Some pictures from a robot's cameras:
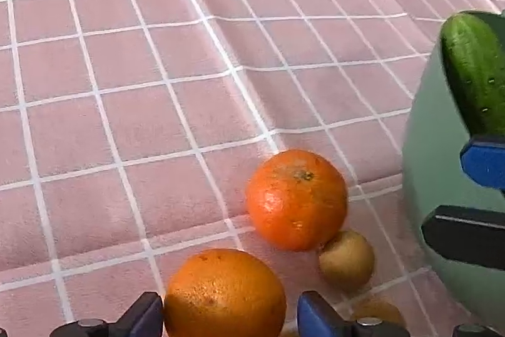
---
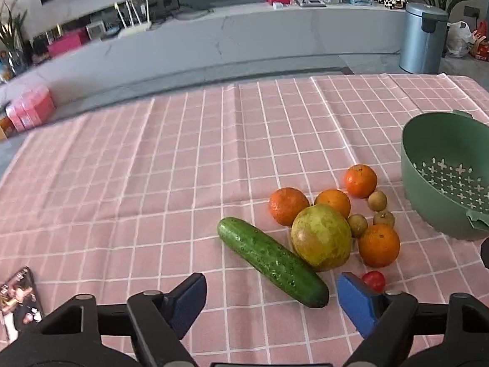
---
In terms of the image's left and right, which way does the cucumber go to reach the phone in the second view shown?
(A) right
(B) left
B
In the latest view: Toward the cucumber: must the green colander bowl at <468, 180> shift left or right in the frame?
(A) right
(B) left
B
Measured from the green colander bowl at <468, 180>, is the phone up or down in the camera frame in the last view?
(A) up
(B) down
B
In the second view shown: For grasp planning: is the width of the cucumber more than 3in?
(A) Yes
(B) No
B
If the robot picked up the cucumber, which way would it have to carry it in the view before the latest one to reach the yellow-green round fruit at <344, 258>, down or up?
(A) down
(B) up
A
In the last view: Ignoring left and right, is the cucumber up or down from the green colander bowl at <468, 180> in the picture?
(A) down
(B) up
A
